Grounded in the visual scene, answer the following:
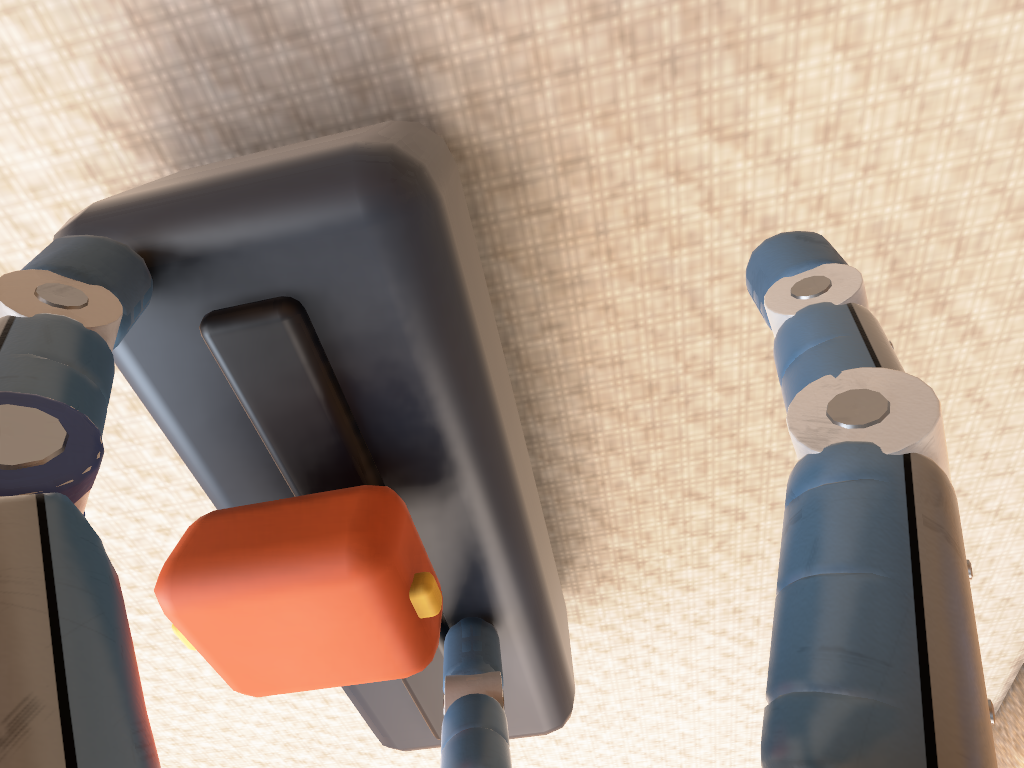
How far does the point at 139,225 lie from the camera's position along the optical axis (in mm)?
111

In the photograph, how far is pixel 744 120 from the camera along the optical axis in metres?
0.161

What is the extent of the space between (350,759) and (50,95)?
1.359 feet

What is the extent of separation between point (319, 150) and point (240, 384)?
55mm

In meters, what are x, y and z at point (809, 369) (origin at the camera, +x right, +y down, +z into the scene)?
(0.046, -0.002, 0.082)

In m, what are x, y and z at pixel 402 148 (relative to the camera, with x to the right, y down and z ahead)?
(-0.024, -0.051, 0.114)

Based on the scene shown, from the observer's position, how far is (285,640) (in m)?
0.110

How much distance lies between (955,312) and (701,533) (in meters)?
0.137

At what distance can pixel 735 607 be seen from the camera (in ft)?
0.946

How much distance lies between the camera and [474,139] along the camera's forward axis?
0.535 ft

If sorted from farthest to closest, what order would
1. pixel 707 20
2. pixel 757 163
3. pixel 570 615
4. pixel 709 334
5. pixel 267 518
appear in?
pixel 570 615 → pixel 709 334 → pixel 757 163 → pixel 707 20 → pixel 267 518

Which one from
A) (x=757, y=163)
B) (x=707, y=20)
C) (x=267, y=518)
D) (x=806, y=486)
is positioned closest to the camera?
(x=806, y=486)

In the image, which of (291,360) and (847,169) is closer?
(291,360)

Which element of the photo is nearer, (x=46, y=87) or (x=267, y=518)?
(x=267, y=518)

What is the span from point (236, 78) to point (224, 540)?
131mm

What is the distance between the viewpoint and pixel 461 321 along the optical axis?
127mm

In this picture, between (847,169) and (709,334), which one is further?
(709,334)

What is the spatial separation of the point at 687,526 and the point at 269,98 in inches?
9.43

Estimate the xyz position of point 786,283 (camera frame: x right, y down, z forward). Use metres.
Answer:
(0.053, -0.019, 0.101)

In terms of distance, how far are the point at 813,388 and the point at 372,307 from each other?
0.087 m

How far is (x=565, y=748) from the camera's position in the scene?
0.370 metres

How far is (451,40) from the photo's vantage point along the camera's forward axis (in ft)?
0.491

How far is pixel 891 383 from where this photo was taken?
0.072 meters
